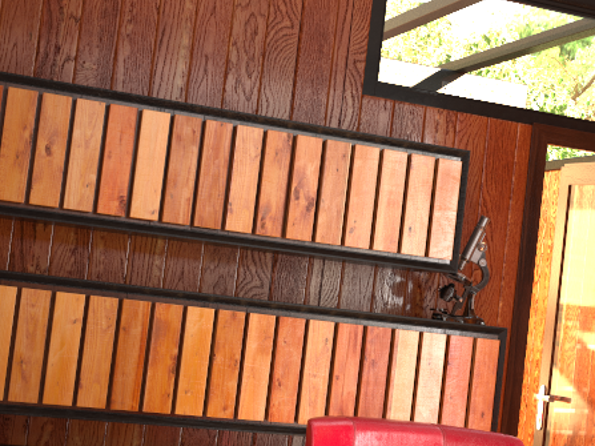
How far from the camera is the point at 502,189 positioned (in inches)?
161

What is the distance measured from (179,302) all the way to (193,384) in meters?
0.24

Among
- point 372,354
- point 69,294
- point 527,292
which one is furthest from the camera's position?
point 527,292

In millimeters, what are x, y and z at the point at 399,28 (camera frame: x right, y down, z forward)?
(347, -658, 4005)

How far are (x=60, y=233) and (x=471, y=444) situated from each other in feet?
4.78

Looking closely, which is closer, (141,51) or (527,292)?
(141,51)

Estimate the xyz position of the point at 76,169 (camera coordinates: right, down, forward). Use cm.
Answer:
(-61, -15, 328)

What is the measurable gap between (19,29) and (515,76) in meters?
1.71

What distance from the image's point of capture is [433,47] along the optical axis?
405cm

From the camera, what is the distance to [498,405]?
12.3 ft

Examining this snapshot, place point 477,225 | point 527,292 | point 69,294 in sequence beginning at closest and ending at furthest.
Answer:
point 69,294
point 477,225
point 527,292

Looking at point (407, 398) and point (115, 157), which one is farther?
point (407, 398)

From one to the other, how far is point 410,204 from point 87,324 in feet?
3.45

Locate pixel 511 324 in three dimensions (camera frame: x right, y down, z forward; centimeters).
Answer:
(74, 35, 410)

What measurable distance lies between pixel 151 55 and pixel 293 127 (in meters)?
0.53

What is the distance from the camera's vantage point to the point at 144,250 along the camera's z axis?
367 cm

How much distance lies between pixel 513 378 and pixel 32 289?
1740mm

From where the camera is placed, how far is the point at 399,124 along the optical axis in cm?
397

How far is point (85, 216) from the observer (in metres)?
3.32

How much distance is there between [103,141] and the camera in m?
3.34

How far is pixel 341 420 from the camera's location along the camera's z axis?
2.74 m

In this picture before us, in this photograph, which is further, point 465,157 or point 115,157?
point 465,157

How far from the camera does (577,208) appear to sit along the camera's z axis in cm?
490
